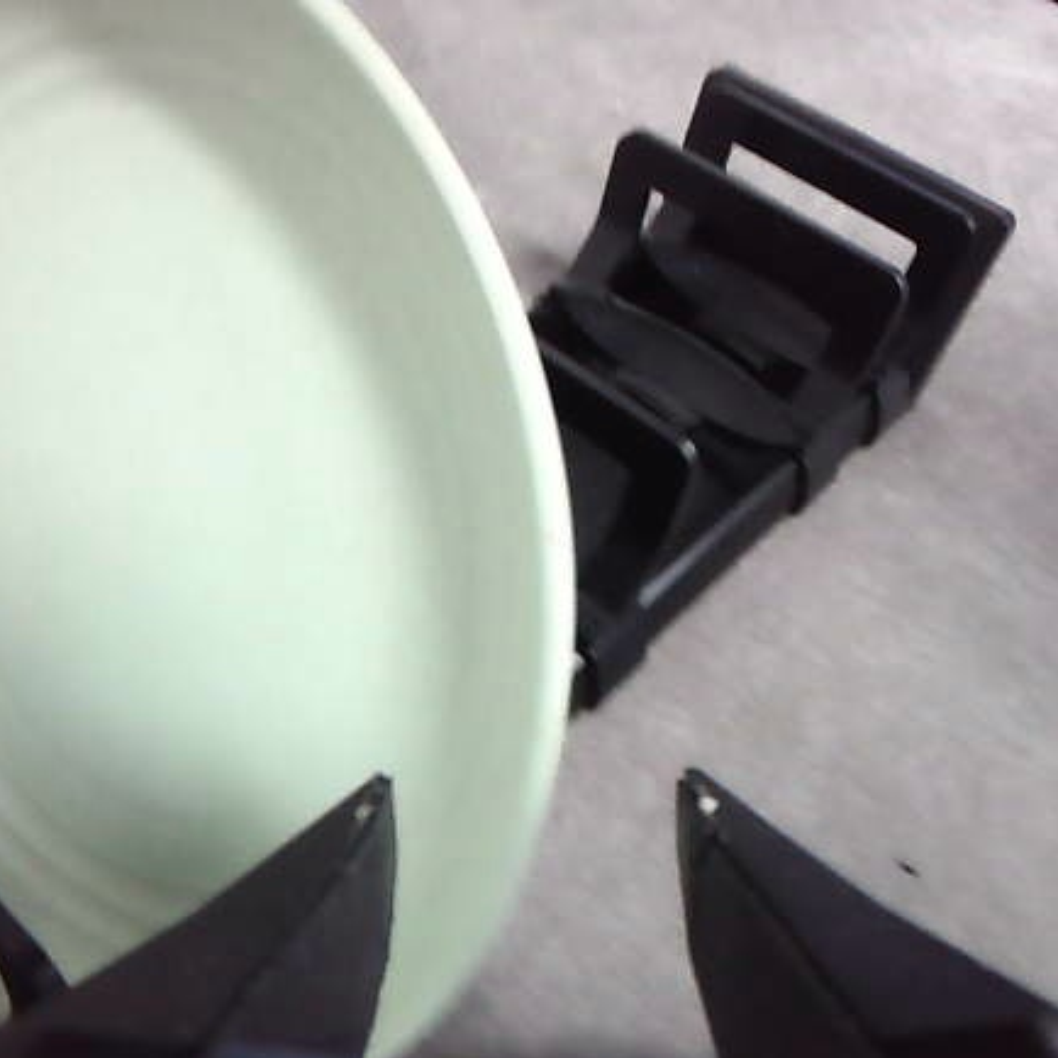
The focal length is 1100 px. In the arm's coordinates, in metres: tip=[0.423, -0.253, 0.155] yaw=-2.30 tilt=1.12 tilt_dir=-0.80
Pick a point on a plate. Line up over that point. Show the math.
Plate: pixel (159, 488)
Spot straight below the gripper: (515, 903)
Error right in the image ≈ -0.064 m
Error up in the image ≈ 0.077 m
Image right, in the arm's axes = (cos(yaw), sin(yaw)) = (cos(-2.30), sin(-2.30)) = (-0.666, -0.746)
Image up, in the arm's axes = (-sin(yaw), cos(yaw)) = (0.746, -0.666)
Move = error right × image right + error up × image up = -0.064 × (-0.666, -0.746) + 0.077 × (0.746, -0.666) = (0.100, -0.004) m
New position = tip + move = (0.423, -0.253) + (0.100, -0.004) = (0.523, -0.257) m
Distance to move = √(0.100² + (-0.004)²) = 0.100 m
Lined up before moving (within 0.02 m)? 0.100 ≥ 0.02, so no
